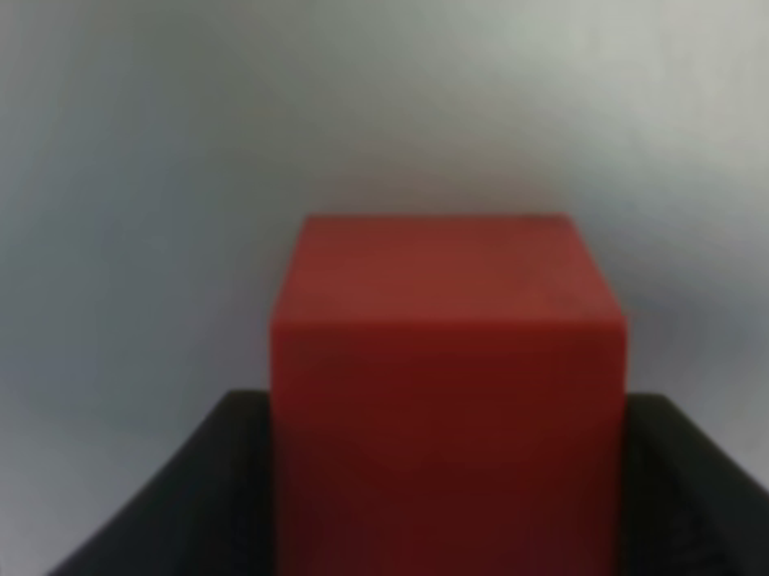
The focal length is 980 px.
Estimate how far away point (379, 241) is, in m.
0.134
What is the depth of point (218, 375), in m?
0.150
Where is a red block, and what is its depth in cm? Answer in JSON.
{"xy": [451, 349], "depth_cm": 10.6}
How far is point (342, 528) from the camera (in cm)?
10.8
